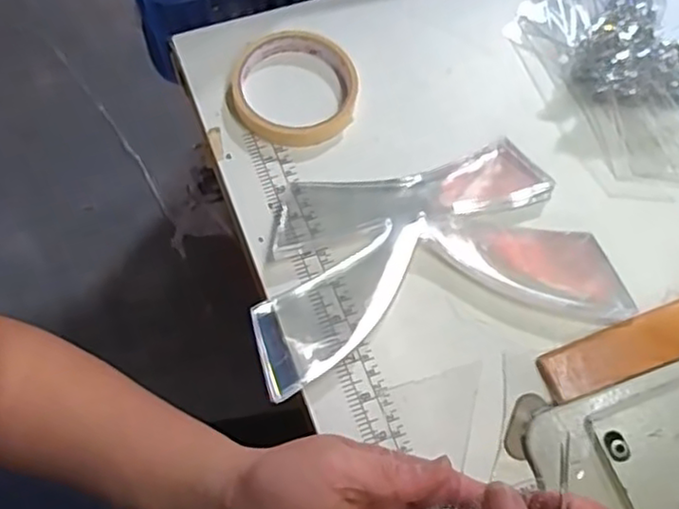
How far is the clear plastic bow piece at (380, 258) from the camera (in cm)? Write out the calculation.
Edges: (251, 327), (599, 244)
True span ~ 23.1 cm
Span in pixels = sqrt((599 - 251)**2 + (327 - 244)**2) = 358 px
Focal length ~ 670 px
Distance from the camera = focal length * true span / span in pixels = 670 * 23.1 / 358 = 43.2 cm
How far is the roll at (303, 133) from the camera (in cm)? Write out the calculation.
Edges: (228, 89), (359, 89)
True span ~ 9.4 cm
Span in pixels = 359 - 228 = 131 px
Distance from the camera = focal length * true span / span in pixels = 670 * 9.4 / 131 = 48.1 cm
